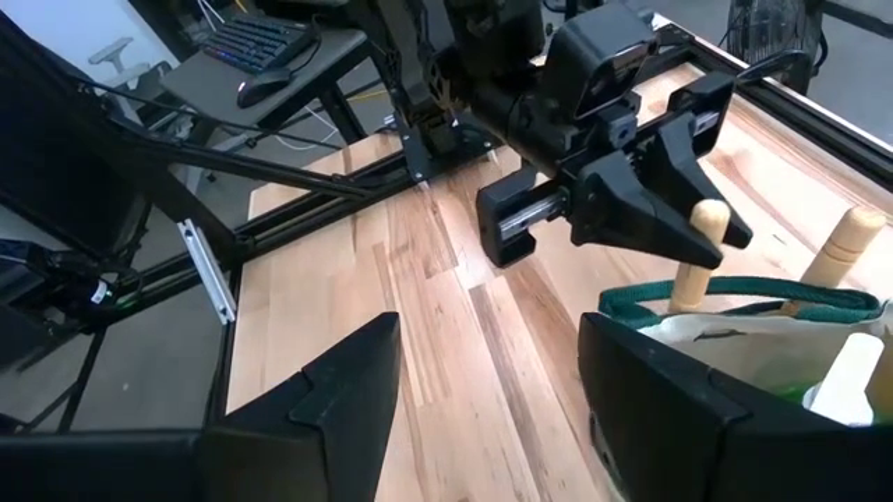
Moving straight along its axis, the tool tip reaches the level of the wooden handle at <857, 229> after 13 centimeters.
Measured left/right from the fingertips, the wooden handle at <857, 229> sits 20 centimeters to the right.
